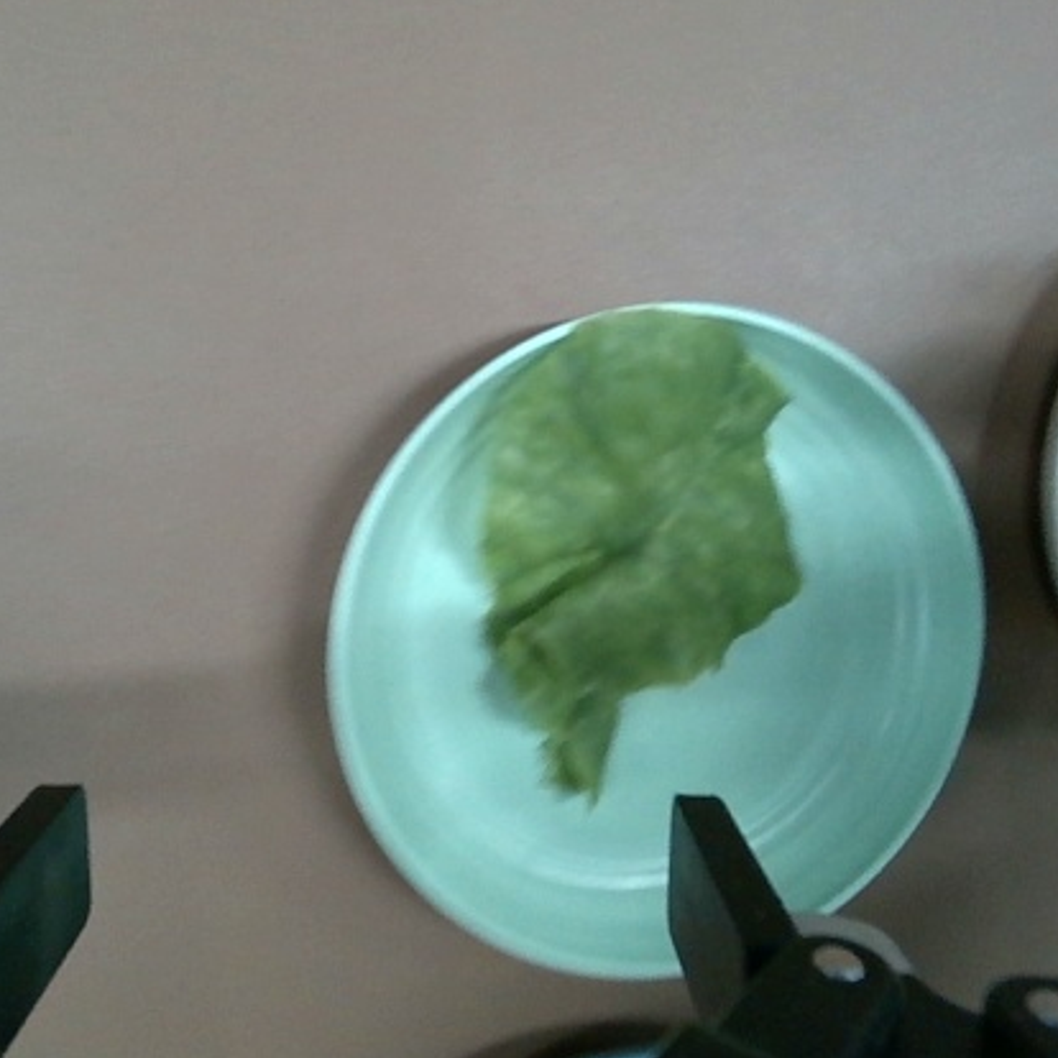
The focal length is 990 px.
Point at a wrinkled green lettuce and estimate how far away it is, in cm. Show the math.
Location: (635, 545)
Endpoints: (484, 560), (790, 549)
Size in the image = √((790 - 484)² + (560 - 549)²) = 306 px
Physical size ≈ 9.4 cm
Distance from the camera = focal length × physical size / size in the image = 990 × 9.4 / 306 = 30.4 cm
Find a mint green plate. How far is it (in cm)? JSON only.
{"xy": [829, 724], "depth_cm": 31.1}
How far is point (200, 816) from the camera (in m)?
0.292
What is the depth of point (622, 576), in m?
0.284
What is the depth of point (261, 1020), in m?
0.300
